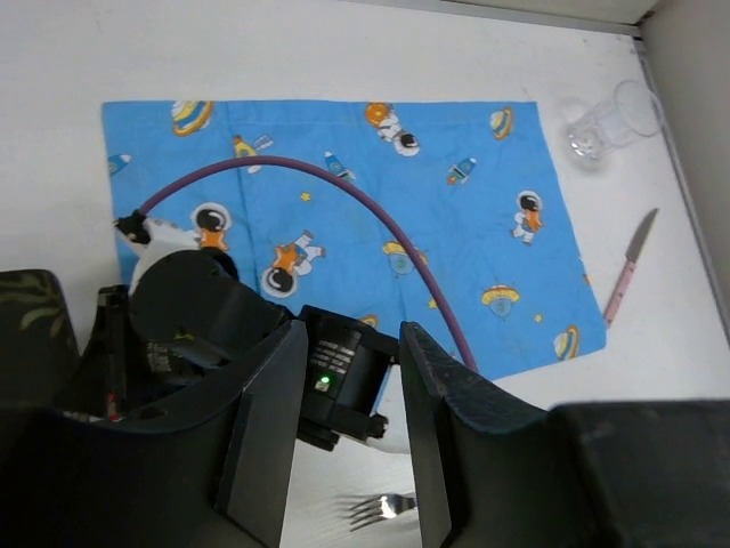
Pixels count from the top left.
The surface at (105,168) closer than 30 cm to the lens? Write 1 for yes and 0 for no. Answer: 0
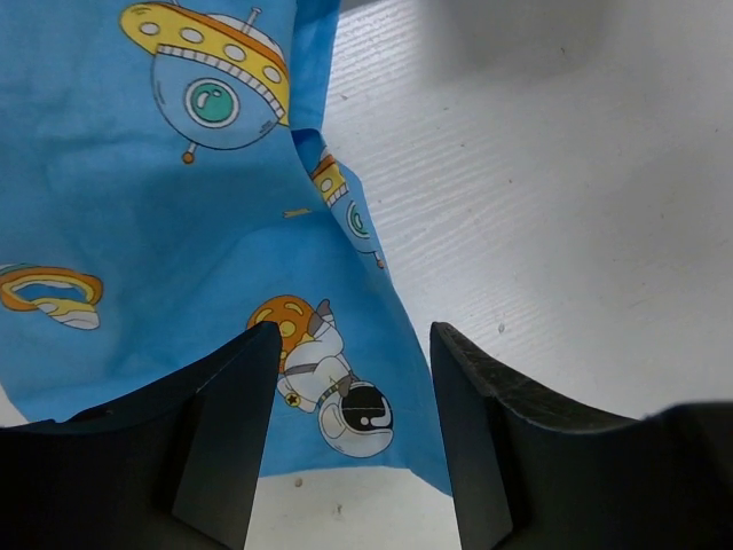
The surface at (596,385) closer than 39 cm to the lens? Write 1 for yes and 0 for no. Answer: 1
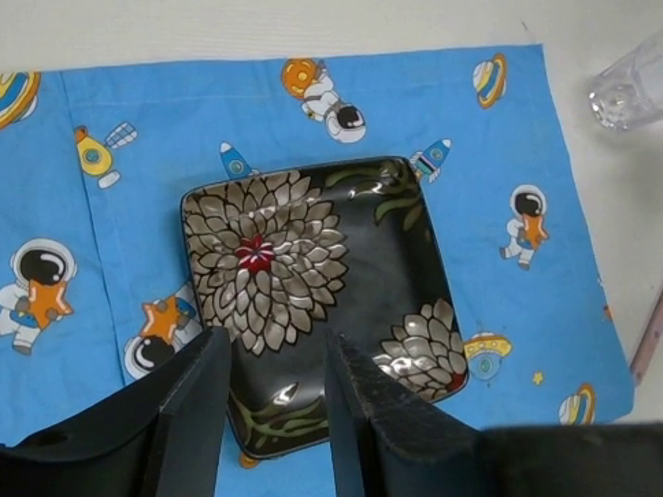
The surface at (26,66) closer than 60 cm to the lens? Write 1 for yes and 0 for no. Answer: 1
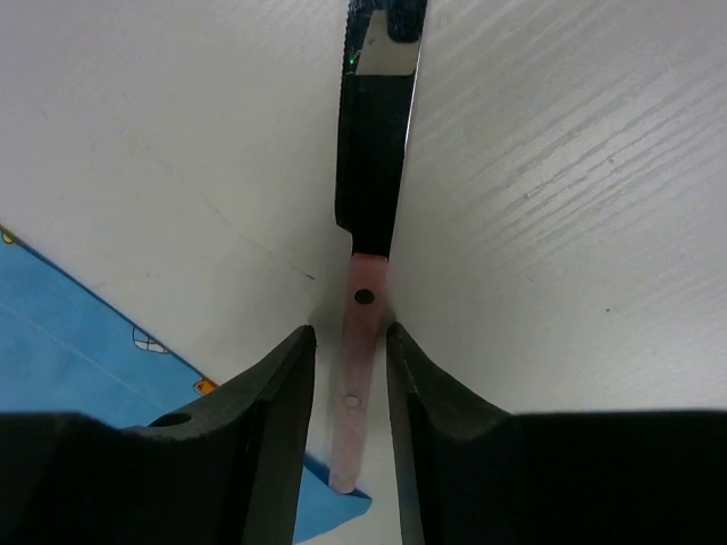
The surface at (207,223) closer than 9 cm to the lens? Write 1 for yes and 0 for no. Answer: 0
